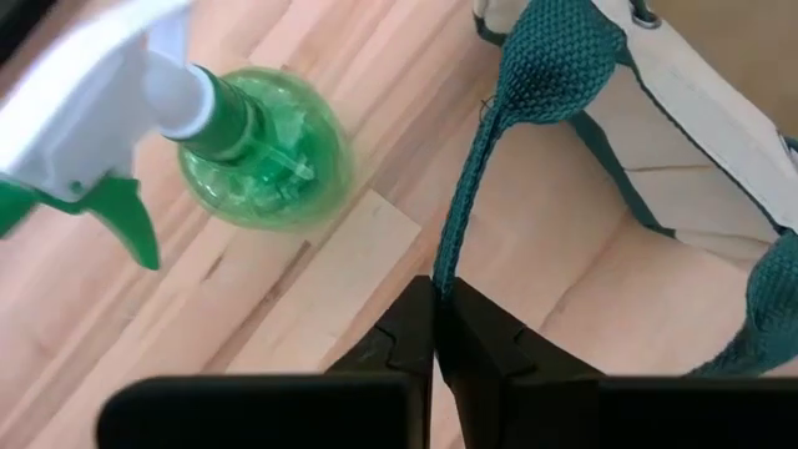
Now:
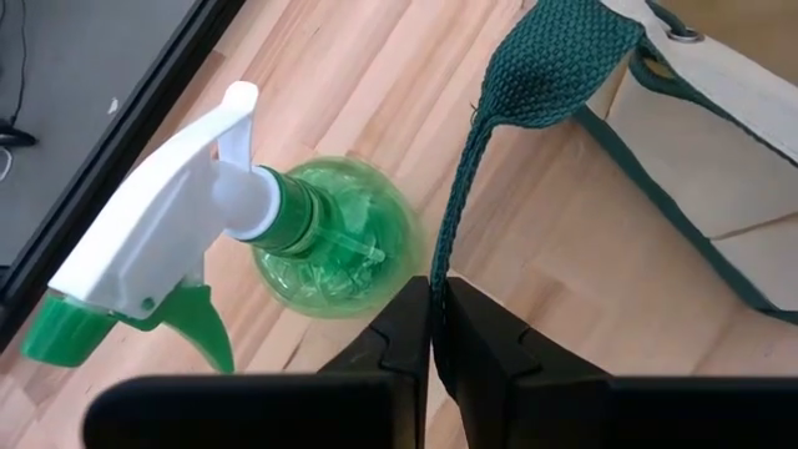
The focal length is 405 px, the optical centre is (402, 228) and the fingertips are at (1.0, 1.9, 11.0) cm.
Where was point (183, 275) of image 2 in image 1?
[112, 164]
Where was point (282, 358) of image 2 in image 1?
[207, 263]
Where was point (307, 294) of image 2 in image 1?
[234, 203]
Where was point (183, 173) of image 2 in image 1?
[115, 58]
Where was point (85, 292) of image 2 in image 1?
[9, 165]
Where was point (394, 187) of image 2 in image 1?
[329, 109]
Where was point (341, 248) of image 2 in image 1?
[271, 161]
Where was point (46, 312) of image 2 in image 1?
out of view
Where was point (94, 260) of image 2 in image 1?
[20, 131]
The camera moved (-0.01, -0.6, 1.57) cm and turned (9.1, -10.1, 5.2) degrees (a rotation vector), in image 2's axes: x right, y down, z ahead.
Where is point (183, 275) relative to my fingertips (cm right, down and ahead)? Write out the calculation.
Same point in image 1: (112, 164)
Lens distortion: small
With the camera's turn undone = (112, 164) rotated by (-9.1, 10.1, -5.2) degrees = (209, 253)
Shift in x = 209 - 183 = 26 px
Pixels from centre = 209 - 402 = -193 px
Depth = (focal length * move right - pixels from centre * move ahead) / shift = (405 * (-0.01) - (-193) * 1.57) / 26 = (-4.05 - (-303.01)) / 26 = 298.96 / 26 = 11.5 cm
Right of the camera = (x - centre x) * depth / focal length = (183 - 402) * 11.5 / 405 = -6.2 cm
Down from the camera = (y - centre y) * depth / focal length = (275 - 228) * 11.5 / 405 = 1.3 cm
From the fingertips = (right, down, depth) - fingertips = (-6.2, 1.3, 11.5) - (1.0, 1.9, 11.0) = (-7.2, -0.6, 0.5) cm
Between the fingers? no
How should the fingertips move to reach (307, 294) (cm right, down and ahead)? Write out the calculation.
Same point in image 1: (234, 203)
Lens distortion: small, but the parallax is too slight for a reliable depth
Depth: about 19.5 cm
Right of the camera = (x - centre x) * depth / focal length = (307 - 402) * 19.5 / 405 = -4.6 cm
Down from the camera = (y - centre y) * depth / focal length = (294 - 228) * 19.5 / 405 = 3.2 cm
From the fingertips = (right, down, depth) - fingertips = (-4.6, 3.2, 19.5) - (1.0, 1.9, 11.0) = (-5.6, 1.3, 8.5) cm
Between the fingers? no
